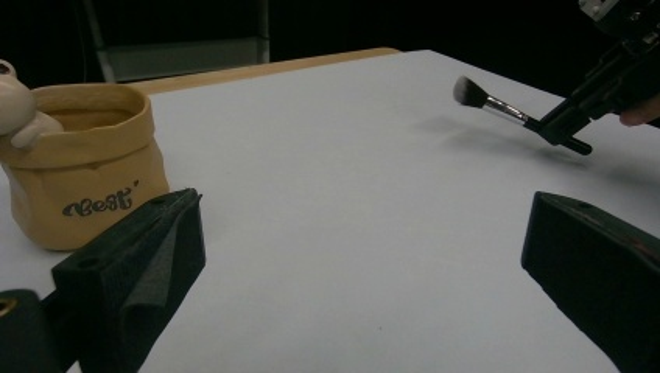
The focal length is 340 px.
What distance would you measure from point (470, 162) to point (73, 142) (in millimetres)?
316

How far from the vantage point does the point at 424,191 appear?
288 mm

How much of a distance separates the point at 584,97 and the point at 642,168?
0.12 m

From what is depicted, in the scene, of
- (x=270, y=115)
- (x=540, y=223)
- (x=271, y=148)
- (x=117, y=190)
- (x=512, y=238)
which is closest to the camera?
(x=540, y=223)

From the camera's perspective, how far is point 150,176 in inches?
8.11

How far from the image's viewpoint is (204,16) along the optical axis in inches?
60.88

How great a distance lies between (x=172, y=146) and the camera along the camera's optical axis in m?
0.30

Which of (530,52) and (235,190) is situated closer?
(235,190)

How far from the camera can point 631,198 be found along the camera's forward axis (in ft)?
1.03

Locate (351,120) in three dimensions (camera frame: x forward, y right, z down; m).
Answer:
(0.384, 0.023, -0.076)

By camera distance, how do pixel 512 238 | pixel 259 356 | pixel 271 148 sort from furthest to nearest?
pixel 271 148 → pixel 512 238 → pixel 259 356

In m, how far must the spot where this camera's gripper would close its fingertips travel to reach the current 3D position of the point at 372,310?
0.10

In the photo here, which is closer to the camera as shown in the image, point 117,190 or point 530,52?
point 117,190

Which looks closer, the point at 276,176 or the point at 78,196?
the point at 78,196

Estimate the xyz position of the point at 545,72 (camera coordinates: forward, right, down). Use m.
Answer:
(1.052, 0.674, -0.361)

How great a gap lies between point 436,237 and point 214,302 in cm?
15.6

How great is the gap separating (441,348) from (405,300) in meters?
0.03

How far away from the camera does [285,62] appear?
581 mm

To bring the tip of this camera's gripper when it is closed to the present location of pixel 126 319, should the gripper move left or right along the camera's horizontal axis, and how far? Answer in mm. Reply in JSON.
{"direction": "left", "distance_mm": 45}

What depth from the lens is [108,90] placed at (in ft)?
0.70

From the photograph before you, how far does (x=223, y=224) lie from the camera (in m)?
0.23

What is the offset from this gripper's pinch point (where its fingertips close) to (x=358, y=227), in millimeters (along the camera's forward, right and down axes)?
(131, 11, 22)

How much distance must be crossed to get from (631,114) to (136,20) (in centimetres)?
165.5

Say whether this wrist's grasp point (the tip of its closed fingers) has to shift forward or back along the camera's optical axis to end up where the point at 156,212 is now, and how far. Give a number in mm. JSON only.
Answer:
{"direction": "back", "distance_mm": 41}

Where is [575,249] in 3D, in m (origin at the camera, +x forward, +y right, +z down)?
(0.074, 0.054, 0.014)

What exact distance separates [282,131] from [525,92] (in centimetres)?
40.7

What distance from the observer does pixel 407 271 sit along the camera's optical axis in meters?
0.22
